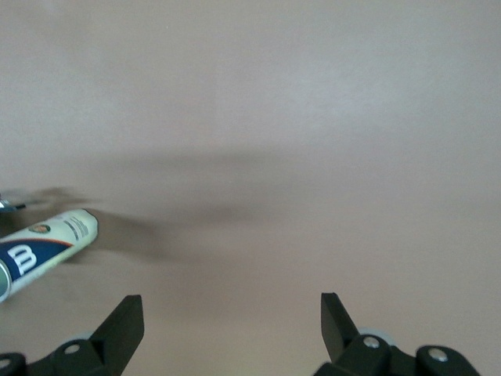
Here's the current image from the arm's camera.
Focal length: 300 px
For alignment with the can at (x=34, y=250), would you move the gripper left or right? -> Left
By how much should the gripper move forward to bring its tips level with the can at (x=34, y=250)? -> 26.1 cm
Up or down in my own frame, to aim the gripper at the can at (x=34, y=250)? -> Down
